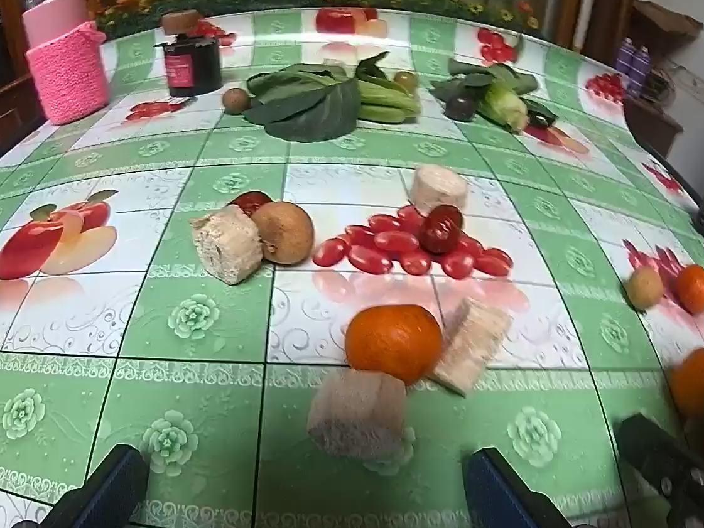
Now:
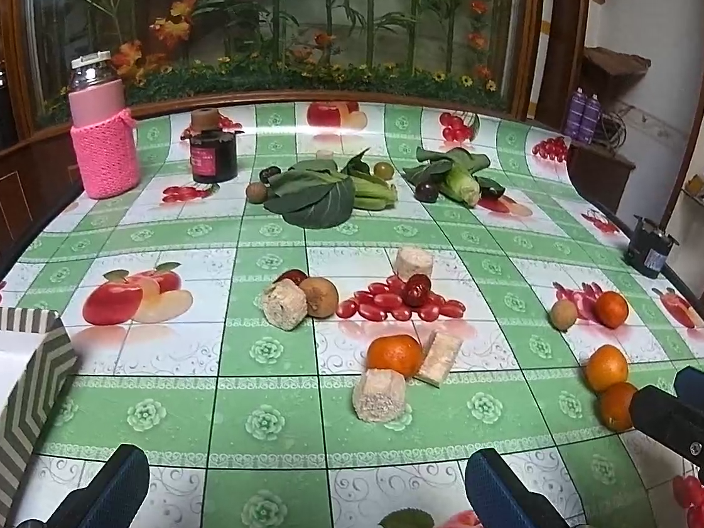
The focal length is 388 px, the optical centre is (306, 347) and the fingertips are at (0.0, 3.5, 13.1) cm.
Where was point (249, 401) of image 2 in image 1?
[152, 403]
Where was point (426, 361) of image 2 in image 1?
[448, 354]
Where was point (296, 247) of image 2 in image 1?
[272, 164]
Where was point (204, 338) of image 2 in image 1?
[114, 296]
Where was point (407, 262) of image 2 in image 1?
[430, 186]
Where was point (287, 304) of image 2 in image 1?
[225, 245]
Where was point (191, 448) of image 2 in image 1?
[64, 476]
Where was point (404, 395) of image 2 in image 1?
[403, 413]
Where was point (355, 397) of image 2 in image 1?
[317, 412]
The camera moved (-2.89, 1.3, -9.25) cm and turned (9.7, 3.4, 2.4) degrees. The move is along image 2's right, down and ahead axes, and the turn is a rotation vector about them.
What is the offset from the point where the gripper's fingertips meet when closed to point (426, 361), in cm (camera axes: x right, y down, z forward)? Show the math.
Same point in image 1: (448, 354)
Lens distortion: small
Without the rotation = (448, 354) rotated by (-9.7, -3.4, -2.4) degrees = (426, 414)
Parallax in y = 414 - 361 = 53 px
Pixels from centre = 414 - 347 = 67 px
Depth = (focal length × move down - pixels from centre × move ahead) / parallax = (388 × 1.3 - 67 × (-9.25)) / 53 = (504.4 - (-619.75)) / 53 = 1124.15 / 53 = 21.2 cm
Right of the camera ≈ 6.8 cm
Down from the camera ≈ 0.8 cm
Offset = (right, down, depth) - fingertips = (6.8, 0.8, 21.2) - (0.0, 3.5, 13.1) = (6.8, -2.7, 8.1) cm
If I closed now, would that point be between the fingertips? no
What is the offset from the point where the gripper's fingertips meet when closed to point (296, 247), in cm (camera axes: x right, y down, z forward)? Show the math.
Same point in image 1: (272, 164)
Lens distortion: large, but it has little effect on this depth
Without the rotation = (272, 164) rotated by (-9.7, -3.4, -2.4) degrees = (245, 240)
Parallax in x = 245 - 296 = -51 px
Pixels from centre = 245 - 306 = -61 px
Depth = (focal length × move right - pixels from centre × move ahead) / parallax = (388 × (-2.89) - (-61) × (-9.25)) / (-51) = (-1121.32 - 564.25) / (-51) = -1685.57 / (-51) = 33.1 cm
Right of the camera ≈ -0.9 cm
Down from the camera ≈ -8.8 cm
Offset = (right, down, depth) - fingertips = (-0.9, -8.8, 33.1) - (0.0, 3.5, 13.1) = (-0.9, -12.3, 20.0) cm
If I closed now, would that point be between the fingertips? no
